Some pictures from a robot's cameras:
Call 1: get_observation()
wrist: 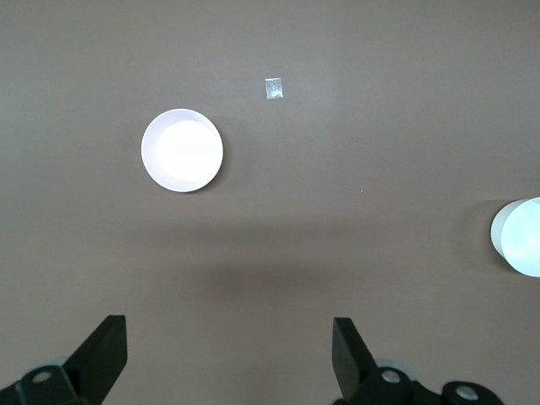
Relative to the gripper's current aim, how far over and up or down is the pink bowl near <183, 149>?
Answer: left 10.0 cm and up 9.3 cm
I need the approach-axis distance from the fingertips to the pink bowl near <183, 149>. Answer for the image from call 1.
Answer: roughly 39.4 cm
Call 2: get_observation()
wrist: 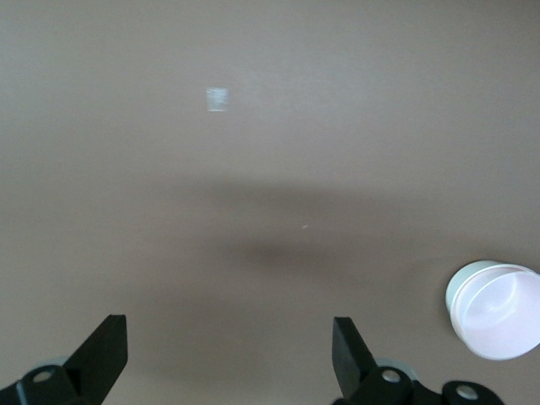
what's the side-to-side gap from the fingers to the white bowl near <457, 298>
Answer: right 27.2 cm
